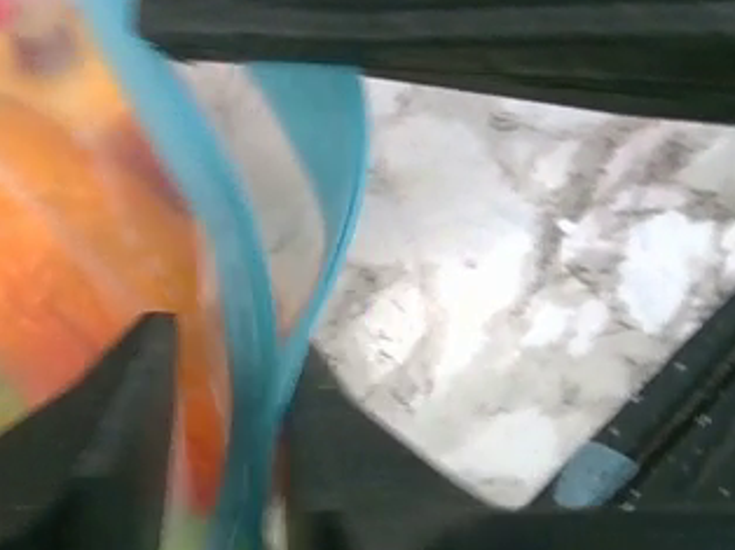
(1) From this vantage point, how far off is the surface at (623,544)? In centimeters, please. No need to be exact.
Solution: roughly 3 centimeters
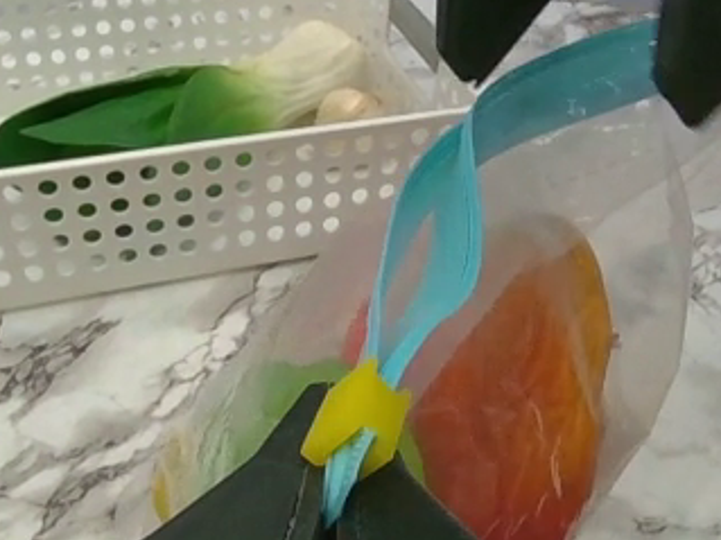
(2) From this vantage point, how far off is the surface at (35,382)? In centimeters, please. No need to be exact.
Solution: roughly 40 centimeters
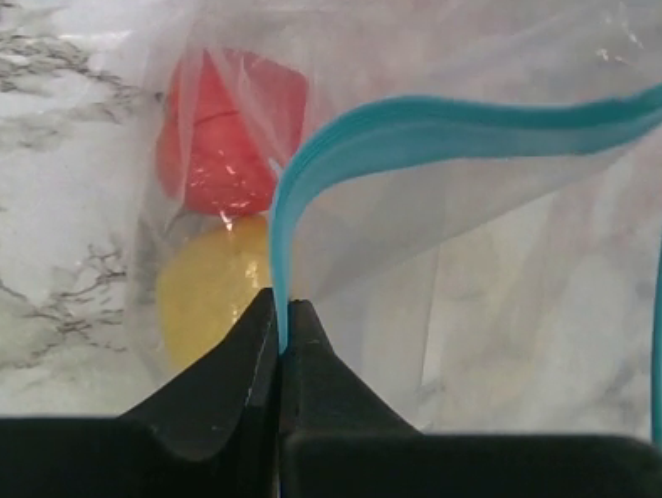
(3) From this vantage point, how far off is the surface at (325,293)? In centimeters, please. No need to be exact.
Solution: roughly 33 centimeters
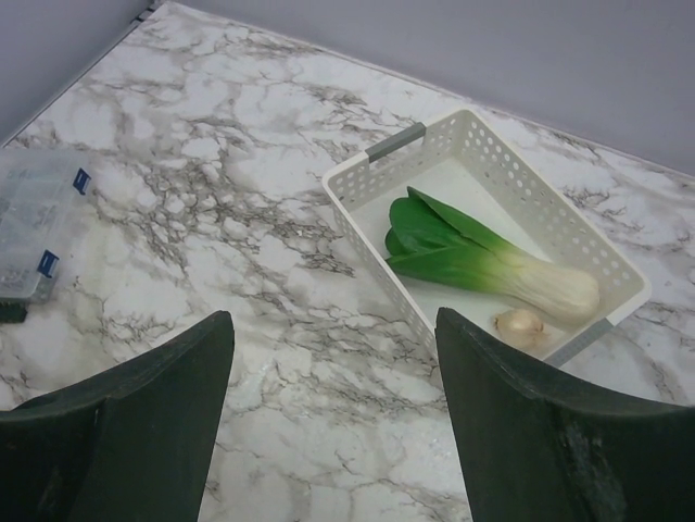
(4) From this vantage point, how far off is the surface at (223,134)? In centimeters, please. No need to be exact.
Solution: roughly 61 centimeters
